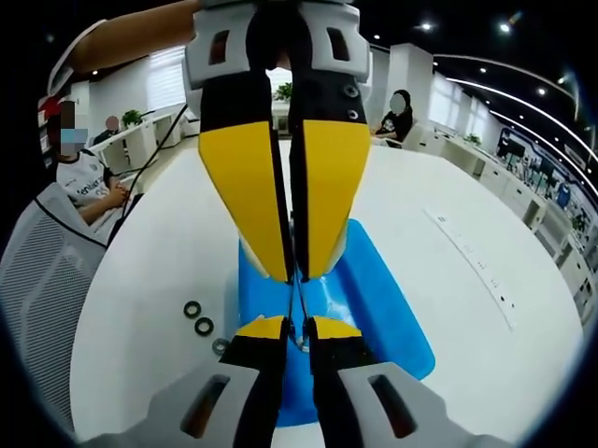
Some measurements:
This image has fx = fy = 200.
whether pixel (372, 114) is farther from the viewer than pixel (467, 274)
Yep
Tell me the distance from the viewpoint to pixel (353, 300).
18.2 cm
Would you say pixel (206, 231) lies more than 40 cm from where the camera is?
Nope
Please compare pixel (403, 133) and pixel (306, 138) and say which is nearer to the camera.
Pixel (306, 138)
How far is pixel (372, 114) to pixel (206, 231)?
441.3 cm
Pixel (371, 364) is how far from the camera?
5.6 cm
